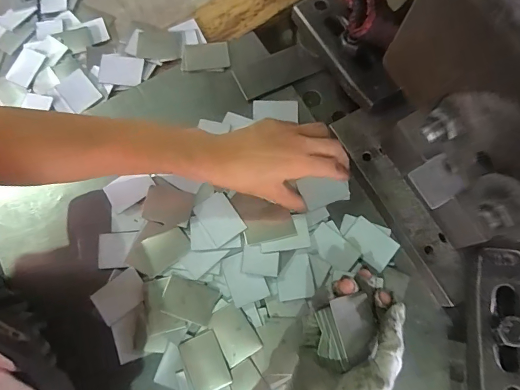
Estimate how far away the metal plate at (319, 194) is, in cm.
38.6
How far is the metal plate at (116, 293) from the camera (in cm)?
36.4
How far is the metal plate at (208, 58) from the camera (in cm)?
43.9
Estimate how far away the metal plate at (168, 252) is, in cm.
37.3
